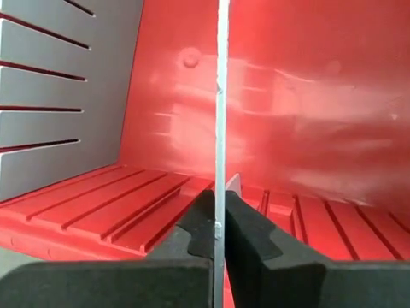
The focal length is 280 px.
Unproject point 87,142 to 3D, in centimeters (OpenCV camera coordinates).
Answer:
(-10.0, -1.0, 23.1)

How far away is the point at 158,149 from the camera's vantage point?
0.268 metres

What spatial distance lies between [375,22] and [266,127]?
0.114 metres

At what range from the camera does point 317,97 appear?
233mm

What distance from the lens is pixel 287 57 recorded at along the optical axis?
235 mm

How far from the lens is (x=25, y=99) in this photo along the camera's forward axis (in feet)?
0.566

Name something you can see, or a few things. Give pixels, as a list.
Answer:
- thin grey divider (219, 102)

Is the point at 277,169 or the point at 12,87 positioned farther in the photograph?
the point at 277,169

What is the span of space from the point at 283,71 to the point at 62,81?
0.175m

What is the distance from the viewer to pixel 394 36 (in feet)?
0.714

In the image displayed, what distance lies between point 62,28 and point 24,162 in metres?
0.096

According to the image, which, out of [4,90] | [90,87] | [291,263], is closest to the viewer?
[291,263]

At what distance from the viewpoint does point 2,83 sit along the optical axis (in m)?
0.158

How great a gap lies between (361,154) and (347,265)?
0.730 ft

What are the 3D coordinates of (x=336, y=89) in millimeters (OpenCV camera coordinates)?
(106, -53, 229)

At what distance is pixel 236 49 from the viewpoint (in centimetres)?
24.3

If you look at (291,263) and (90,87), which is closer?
(291,263)

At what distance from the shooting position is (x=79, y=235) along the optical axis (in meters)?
0.150
